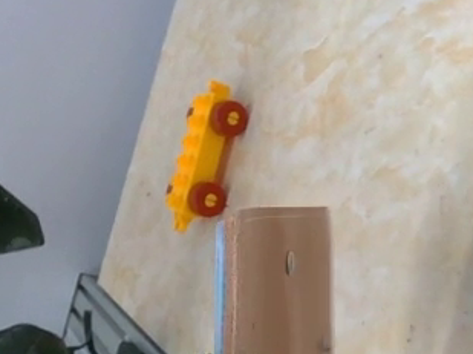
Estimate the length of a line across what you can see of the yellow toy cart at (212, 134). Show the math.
Real span ~ 11.5 cm
Endpoints: (189, 226), (226, 84)
Span in pixels = sqrt((226 - 189)**2 + (226 - 84)**2) = 147 px
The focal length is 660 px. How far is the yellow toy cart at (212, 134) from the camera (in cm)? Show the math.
Depth = focal length * real span / span in pixels = 660 * 11.5 / 147 = 51.6 cm
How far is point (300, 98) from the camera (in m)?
0.447
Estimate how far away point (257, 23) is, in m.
0.526
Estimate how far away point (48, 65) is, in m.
0.725
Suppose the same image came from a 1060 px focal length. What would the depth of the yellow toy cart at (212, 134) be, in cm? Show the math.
Depth = focal length * real span / span in pixels = 1060 * 11.5 / 147 = 82.9 cm
